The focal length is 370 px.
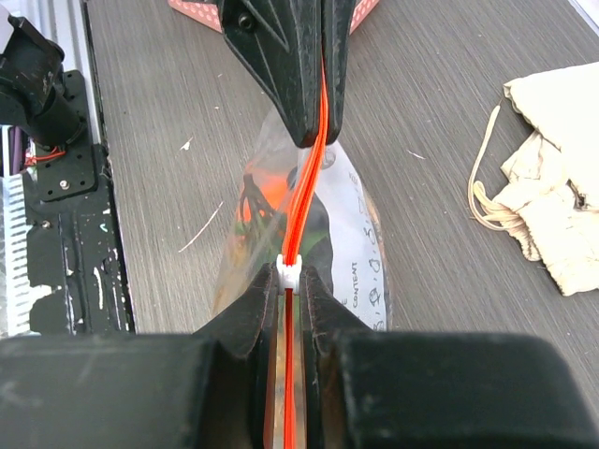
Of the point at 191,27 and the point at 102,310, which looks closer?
the point at 102,310

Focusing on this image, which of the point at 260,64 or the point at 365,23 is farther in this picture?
the point at 365,23

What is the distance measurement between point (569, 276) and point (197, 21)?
0.598 meters

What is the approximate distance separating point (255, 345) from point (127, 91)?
0.542 meters

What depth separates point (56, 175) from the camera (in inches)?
17.92

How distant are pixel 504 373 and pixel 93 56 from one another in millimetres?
658

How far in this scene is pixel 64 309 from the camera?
1.319ft

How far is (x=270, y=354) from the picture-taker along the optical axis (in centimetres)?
8.5

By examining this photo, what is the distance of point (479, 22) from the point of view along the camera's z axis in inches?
21.14

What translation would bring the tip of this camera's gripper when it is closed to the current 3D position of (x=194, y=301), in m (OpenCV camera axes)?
(-0.108, 0.062, 0.254)

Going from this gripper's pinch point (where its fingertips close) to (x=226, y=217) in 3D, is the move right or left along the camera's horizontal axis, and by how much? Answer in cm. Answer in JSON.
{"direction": "left", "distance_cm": 7.8}

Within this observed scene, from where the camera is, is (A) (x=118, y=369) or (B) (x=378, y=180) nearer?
(A) (x=118, y=369)

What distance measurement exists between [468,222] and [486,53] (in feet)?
0.872

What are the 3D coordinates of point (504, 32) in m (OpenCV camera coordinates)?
(0.305, -0.286, 0.530)

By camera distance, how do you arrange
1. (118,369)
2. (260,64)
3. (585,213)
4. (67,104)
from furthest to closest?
(67,104)
(585,213)
(260,64)
(118,369)

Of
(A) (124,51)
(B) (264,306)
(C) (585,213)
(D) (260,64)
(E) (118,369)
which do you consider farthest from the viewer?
(A) (124,51)

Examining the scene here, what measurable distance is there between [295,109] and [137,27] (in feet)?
1.768

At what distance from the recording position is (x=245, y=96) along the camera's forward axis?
50.1 cm

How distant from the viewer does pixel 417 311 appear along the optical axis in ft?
1.288

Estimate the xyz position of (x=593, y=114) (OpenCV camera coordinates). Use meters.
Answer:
(0.348, -0.133, 0.423)

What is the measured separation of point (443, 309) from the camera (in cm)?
39.3

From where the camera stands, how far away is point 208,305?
402mm

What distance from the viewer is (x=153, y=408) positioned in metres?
0.030

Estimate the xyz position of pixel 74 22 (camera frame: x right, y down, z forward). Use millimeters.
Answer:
(-340, -318, 562)

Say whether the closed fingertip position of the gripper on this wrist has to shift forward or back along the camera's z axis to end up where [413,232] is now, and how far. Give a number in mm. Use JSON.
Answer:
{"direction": "forward", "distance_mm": 275}

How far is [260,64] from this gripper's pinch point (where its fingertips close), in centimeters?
9.5

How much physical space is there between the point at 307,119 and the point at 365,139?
1.135 feet
